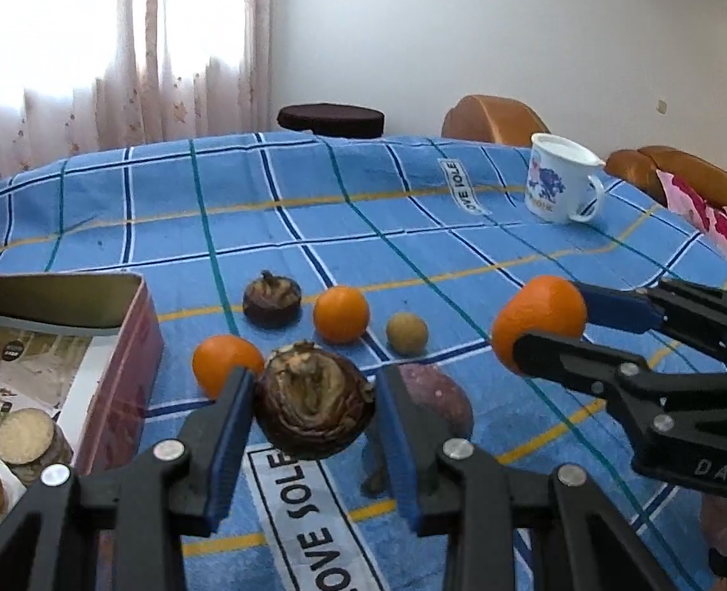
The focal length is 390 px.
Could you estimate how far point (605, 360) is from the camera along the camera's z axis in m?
0.118

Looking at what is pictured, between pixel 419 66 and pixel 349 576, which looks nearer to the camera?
pixel 349 576

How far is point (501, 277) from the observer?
1.069 feet

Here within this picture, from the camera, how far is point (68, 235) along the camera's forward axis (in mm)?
302

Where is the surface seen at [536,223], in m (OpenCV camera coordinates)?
(0.221, -0.087, 0.452)

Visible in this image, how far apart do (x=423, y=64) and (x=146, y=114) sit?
1.744 m

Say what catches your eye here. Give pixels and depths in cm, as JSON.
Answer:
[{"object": "pink tin box", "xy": [121, 351], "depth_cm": 15.2}, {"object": "desk", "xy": [261, 199], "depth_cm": 38.7}, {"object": "brown mangosteen", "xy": [316, 409], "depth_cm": 11.2}]

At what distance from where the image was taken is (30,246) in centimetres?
28.1

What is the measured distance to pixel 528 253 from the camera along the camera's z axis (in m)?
0.370

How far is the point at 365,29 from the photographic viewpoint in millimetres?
2072

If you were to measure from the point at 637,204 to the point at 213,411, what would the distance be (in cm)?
58.0

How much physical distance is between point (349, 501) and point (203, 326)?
14.5 centimetres

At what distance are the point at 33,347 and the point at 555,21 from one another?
9.549 feet

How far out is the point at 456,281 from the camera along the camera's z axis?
0.313m

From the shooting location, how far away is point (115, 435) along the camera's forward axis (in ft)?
0.437

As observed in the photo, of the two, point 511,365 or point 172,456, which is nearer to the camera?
point 172,456

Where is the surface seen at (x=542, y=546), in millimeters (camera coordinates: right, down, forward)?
(40, 53, 64)

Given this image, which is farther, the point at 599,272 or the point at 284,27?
the point at 284,27
